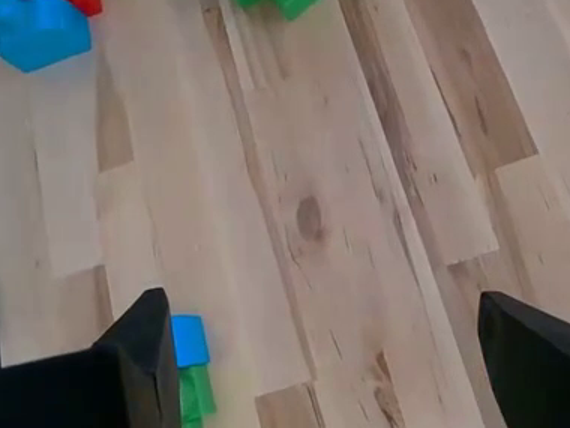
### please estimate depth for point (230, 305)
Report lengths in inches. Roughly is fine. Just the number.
13

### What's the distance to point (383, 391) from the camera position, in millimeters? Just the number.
288

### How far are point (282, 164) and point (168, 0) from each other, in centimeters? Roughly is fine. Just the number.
18

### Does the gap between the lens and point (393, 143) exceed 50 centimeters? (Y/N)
N

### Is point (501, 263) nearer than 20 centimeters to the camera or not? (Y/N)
N

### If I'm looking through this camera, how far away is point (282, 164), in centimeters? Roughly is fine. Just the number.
34

